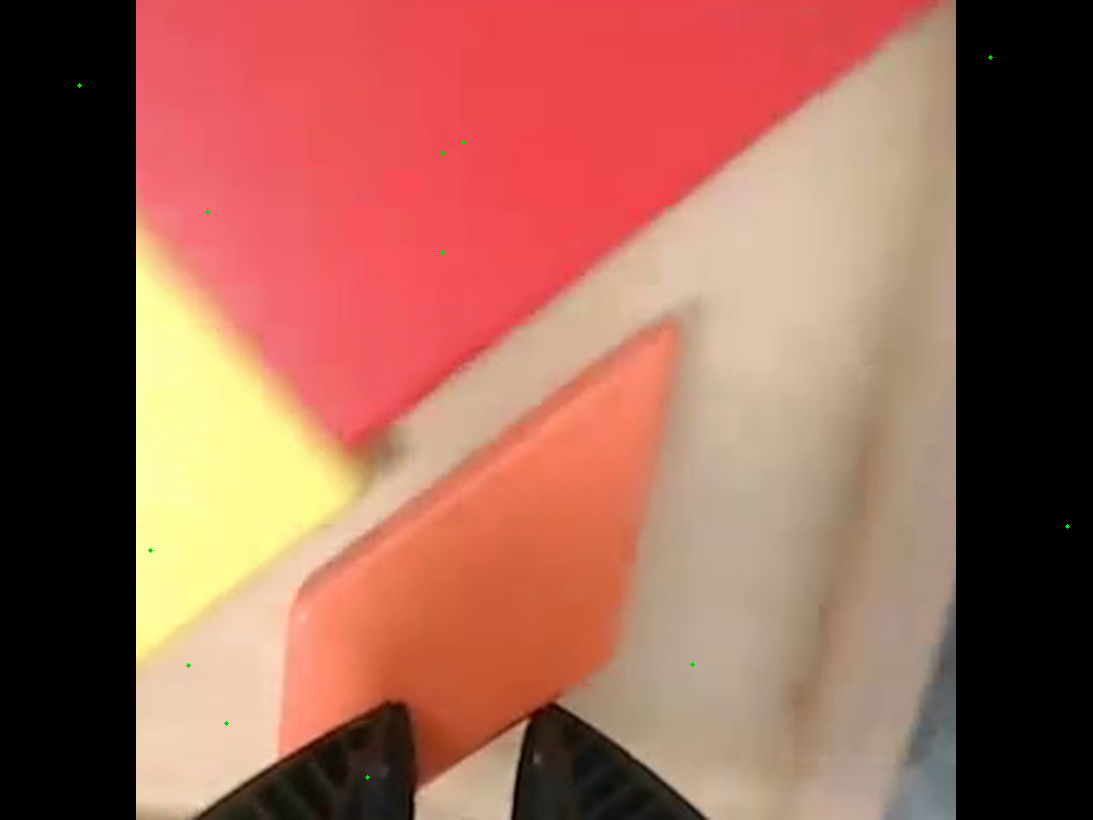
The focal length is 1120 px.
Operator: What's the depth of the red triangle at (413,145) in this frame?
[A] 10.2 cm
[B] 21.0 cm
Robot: A
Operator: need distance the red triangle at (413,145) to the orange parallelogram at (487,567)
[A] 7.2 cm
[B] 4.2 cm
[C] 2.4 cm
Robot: B
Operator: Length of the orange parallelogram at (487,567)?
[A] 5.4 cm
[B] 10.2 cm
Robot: A
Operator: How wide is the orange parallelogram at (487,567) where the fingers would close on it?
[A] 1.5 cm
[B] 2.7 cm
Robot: B
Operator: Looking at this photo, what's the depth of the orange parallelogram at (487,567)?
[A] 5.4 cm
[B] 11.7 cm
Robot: B
